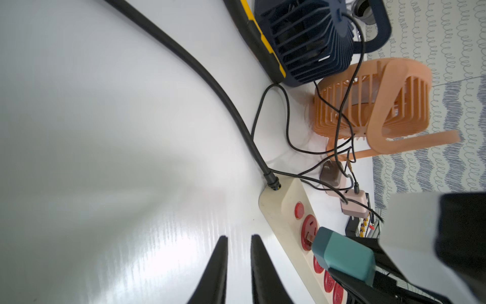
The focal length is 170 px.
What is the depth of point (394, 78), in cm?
17.8
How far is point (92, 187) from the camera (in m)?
0.092
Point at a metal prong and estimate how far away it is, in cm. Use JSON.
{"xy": [309, 239], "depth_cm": 18.7}
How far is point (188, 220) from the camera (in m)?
0.128
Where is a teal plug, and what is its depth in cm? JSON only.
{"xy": [347, 252], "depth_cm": 15.0}
